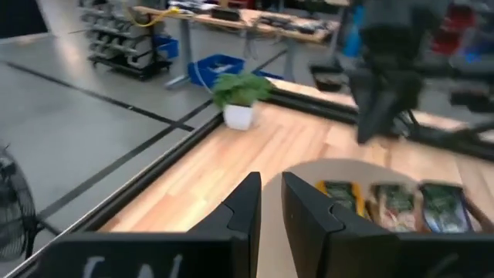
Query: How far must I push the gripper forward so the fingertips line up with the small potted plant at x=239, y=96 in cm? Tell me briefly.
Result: It's 44.2 cm.
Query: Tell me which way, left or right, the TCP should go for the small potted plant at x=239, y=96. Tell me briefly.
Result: I'd say left.
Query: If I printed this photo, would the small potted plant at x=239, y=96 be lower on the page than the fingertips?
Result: No.
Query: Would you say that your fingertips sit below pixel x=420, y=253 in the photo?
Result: No.
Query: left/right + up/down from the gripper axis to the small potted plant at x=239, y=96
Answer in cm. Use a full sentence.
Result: It's 3.2 cm left and 3.9 cm down in the gripper's frame.
